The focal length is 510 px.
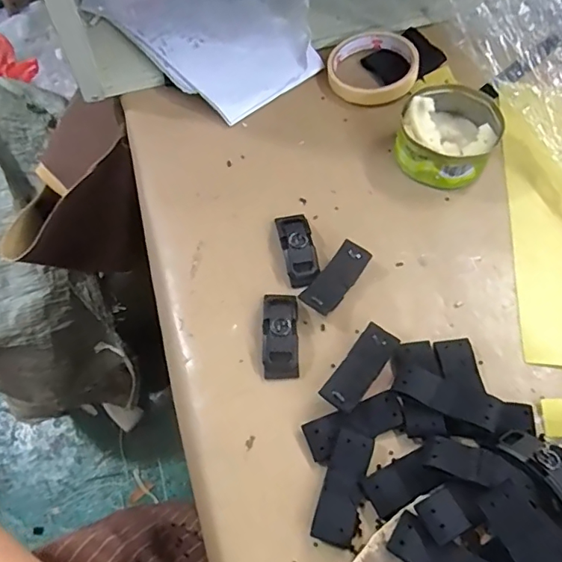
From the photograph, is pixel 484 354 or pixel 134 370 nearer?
pixel 484 354

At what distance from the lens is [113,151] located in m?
0.53

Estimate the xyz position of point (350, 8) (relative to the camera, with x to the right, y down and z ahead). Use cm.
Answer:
(7.5, -29.7, 55.0)

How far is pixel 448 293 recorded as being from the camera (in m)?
0.39

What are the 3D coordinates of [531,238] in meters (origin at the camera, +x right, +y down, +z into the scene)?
(0.207, -0.035, 0.417)

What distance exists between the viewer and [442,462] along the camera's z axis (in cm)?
30.8

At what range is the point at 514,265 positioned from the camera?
403 millimetres

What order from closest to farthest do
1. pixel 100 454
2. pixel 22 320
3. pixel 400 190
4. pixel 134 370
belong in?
pixel 400 190 < pixel 22 320 < pixel 134 370 < pixel 100 454

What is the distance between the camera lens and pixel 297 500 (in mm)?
319

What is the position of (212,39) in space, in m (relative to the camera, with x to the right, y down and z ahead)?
(-0.070, -0.247, 0.516)

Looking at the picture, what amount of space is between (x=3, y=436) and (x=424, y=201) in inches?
39.26

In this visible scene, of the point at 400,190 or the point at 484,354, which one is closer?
the point at 484,354

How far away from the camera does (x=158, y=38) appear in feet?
1.66

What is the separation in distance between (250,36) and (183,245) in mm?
248

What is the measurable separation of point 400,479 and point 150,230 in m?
0.28

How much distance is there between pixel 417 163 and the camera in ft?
1.41

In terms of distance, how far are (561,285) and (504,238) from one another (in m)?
0.06

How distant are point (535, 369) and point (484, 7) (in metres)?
0.35

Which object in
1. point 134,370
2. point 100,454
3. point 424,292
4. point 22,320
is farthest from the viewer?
point 100,454

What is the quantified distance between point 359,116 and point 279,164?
0.10 metres

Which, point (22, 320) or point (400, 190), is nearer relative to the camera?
point (400, 190)

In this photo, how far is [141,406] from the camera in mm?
1040

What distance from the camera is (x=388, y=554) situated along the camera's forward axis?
0.955ft
